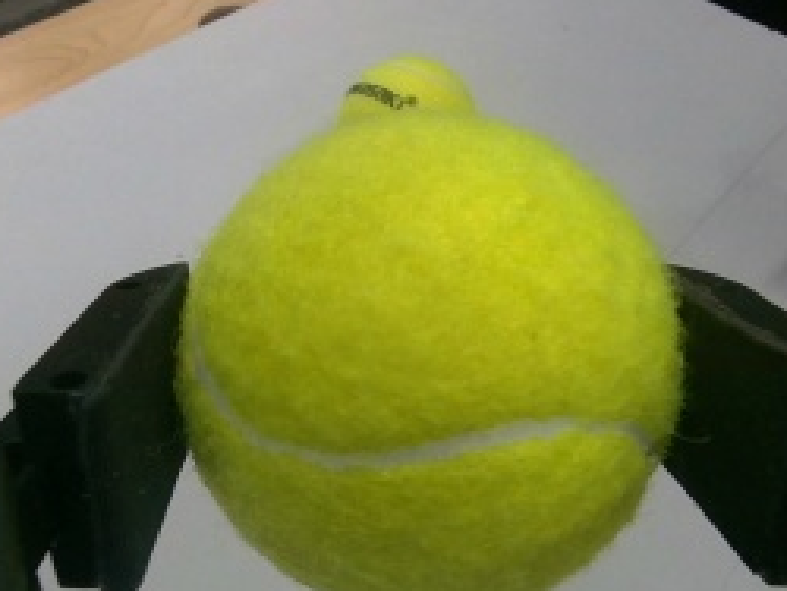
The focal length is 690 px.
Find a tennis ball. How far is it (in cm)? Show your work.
Position in the image: (410, 80)
Edges: (348, 91), (465, 82)
Size in the image = √((465 − 348)² + (91 − 82)²) = 117 px
Real size ≈ 5.1 cm
Distance = focal length × real size ÷ size in the image = 690 × 5.1 ÷ 117 = 30.1 cm
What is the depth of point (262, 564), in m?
0.23
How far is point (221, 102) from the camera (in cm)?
37.3
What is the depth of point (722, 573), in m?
0.25
